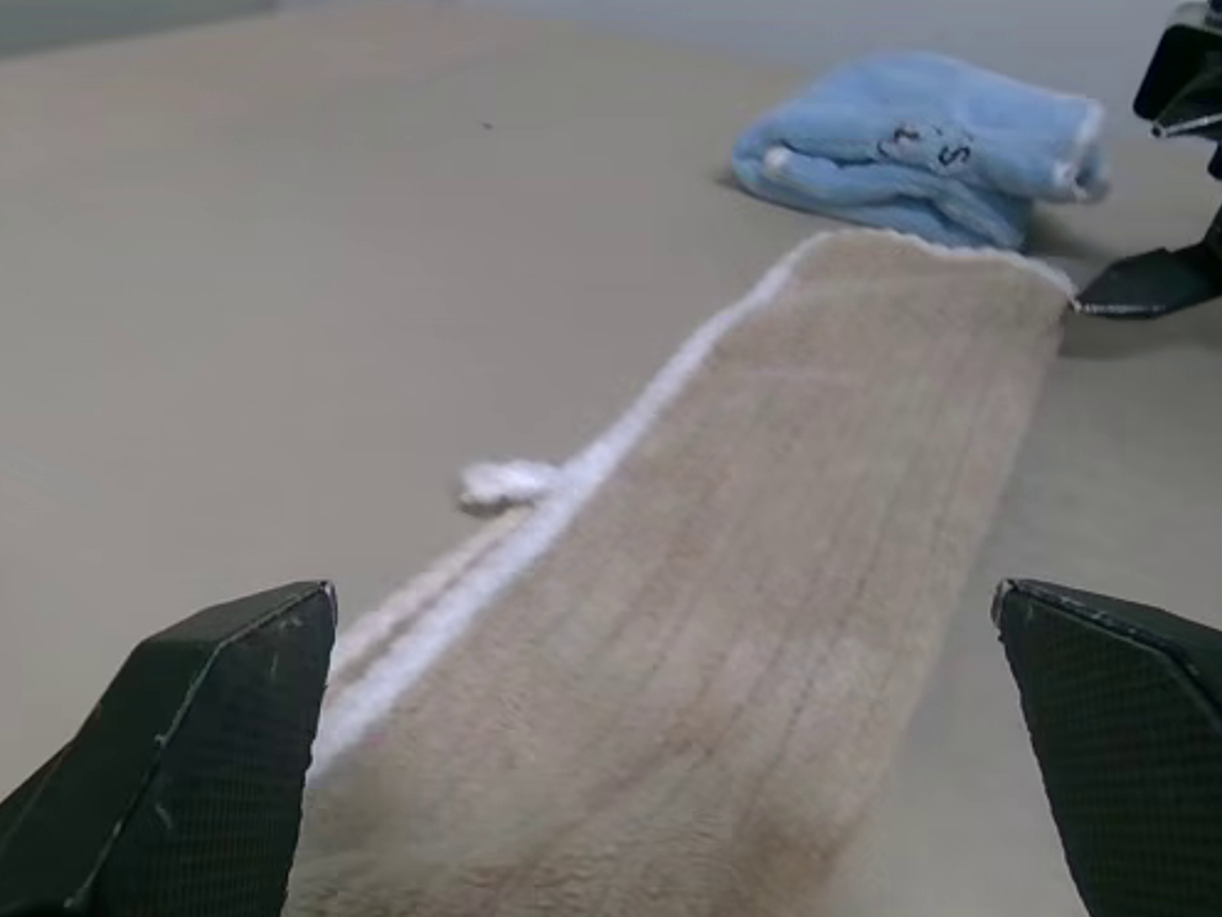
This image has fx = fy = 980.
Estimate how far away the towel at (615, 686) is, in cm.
21.4
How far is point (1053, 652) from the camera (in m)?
0.094
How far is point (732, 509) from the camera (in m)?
0.256
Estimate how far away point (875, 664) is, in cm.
21.3
